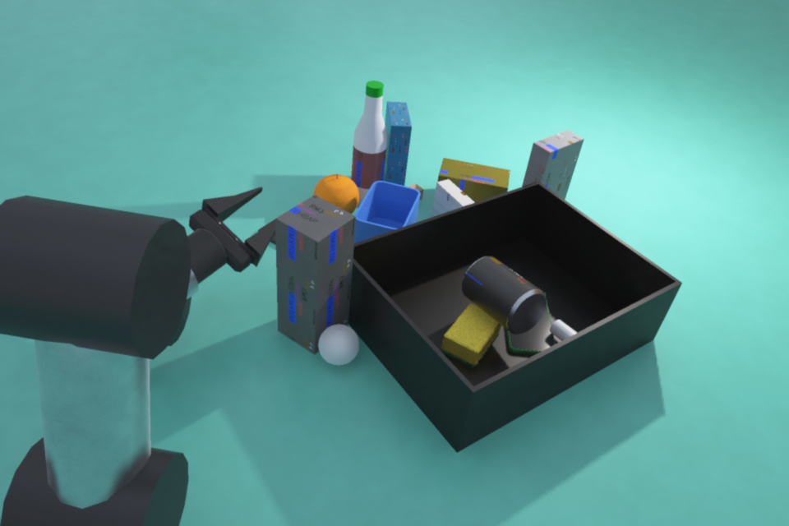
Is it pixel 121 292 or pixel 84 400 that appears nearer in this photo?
pixel 121 292

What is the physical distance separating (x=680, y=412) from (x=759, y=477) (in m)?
0.123

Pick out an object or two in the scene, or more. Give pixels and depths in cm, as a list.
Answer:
- sponge (470, 336): 94.2 cm
- can (504, 295): 91.9 cm

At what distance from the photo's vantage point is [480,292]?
951 mm

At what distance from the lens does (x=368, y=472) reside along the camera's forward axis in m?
0.800

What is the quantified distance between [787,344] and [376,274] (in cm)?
66.9

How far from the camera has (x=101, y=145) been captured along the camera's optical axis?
51.49 inches

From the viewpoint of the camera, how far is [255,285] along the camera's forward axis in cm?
103.6

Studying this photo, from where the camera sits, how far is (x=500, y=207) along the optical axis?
43.36 inches

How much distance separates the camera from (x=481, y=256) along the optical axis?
114.4 cm

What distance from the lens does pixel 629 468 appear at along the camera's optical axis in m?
0.840

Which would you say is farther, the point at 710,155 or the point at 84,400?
the point at 710,155

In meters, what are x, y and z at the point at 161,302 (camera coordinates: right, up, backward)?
(-0.165, -0.028, -0.465)

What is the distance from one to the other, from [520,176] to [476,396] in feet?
2.333

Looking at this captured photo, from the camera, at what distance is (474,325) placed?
0.960m

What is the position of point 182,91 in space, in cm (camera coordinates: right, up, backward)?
(-48.9, 39.6, -151.6)

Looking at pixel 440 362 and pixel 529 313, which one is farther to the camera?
pixel 529 313

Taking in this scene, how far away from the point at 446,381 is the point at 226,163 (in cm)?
72.3
